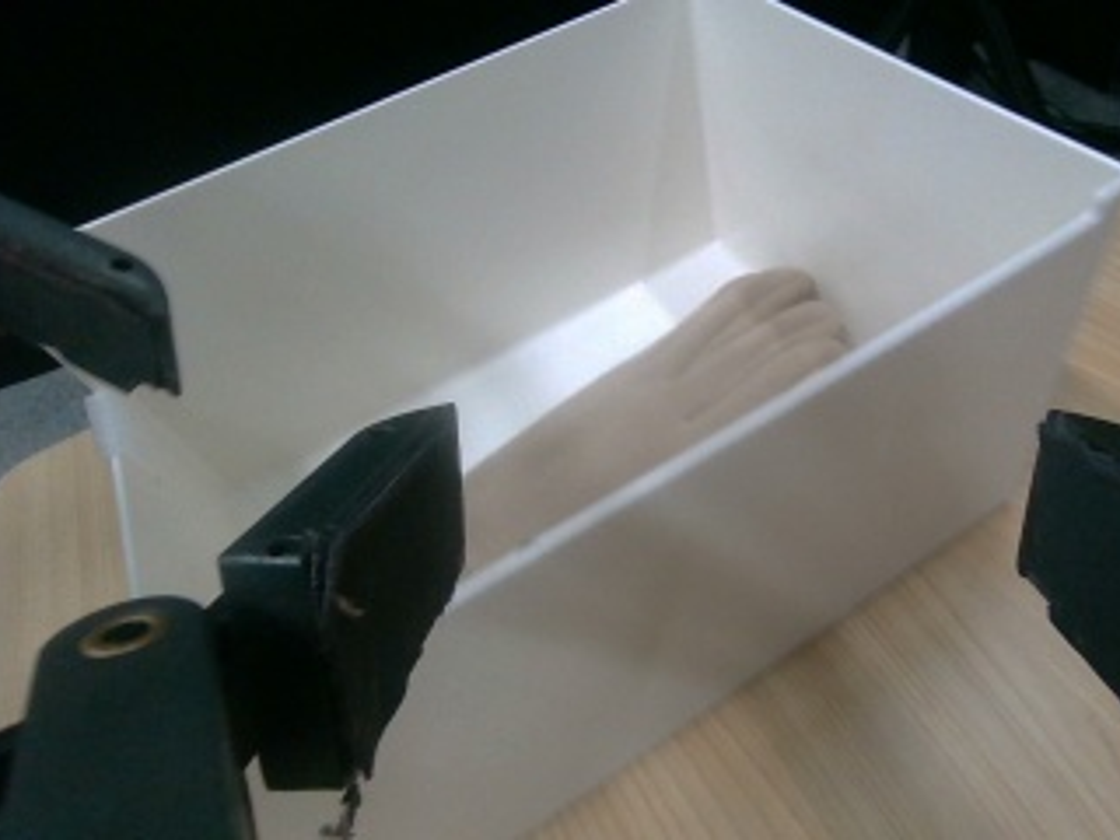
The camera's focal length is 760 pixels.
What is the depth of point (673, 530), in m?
0.17
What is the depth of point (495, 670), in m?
0.17
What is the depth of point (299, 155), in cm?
28.0
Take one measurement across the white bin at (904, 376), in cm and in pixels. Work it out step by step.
Actual size ≈ 25.4 cm
Opposite edges: (493, 52), (756, 674)
Size in the image = √((756 - 493)² + (674 - 52)²) = 675 px
